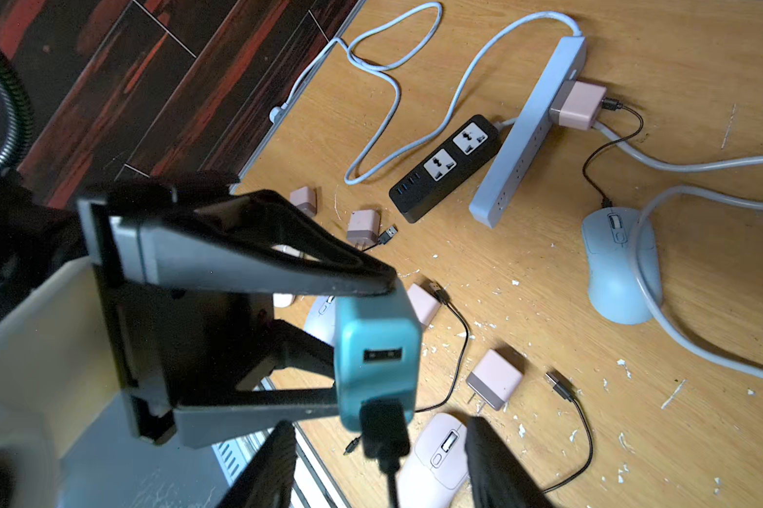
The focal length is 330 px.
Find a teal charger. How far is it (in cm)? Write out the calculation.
Pixel: (376, 350)
Edge pixels: (334, 355), (419, 355)
Size in the image = 419 - 334 = 85 px
Actual size ~ 2.7 cm
Distance = focal length * actual size / size in the image = 330 * 2.7 / 85 = 10.5 cm
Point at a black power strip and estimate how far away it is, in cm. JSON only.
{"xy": [445, 168], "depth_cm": 43.3}
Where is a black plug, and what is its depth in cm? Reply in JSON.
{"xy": [384, 431], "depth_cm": 9.8}
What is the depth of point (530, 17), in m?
0.464
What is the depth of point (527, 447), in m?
0.326
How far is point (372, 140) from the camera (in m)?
0.543
